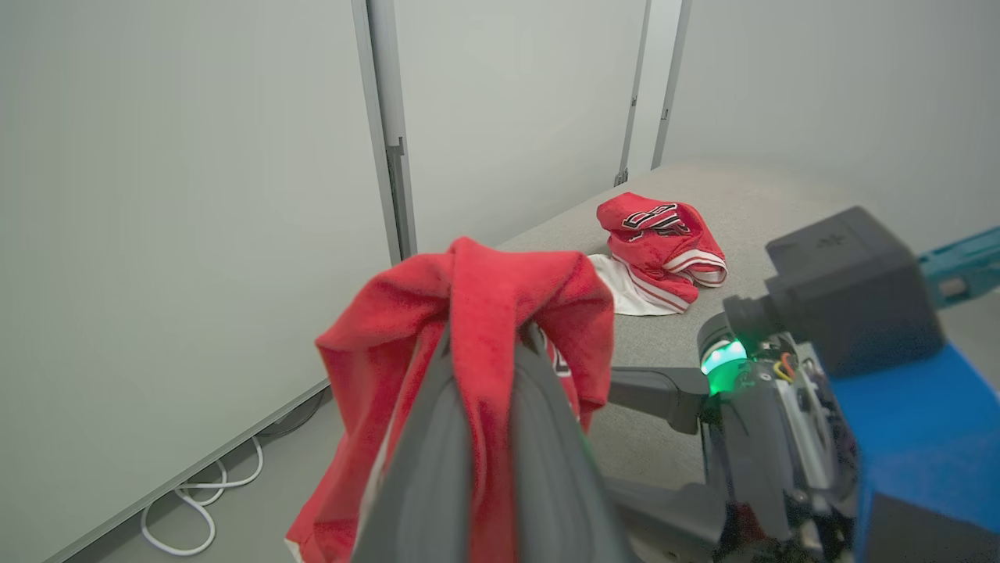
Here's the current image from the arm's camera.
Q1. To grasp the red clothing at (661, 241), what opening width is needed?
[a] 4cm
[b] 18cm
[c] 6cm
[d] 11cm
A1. d

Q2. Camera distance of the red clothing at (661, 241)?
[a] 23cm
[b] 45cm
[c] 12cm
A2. b

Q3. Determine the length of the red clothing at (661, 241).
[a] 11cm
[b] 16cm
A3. b

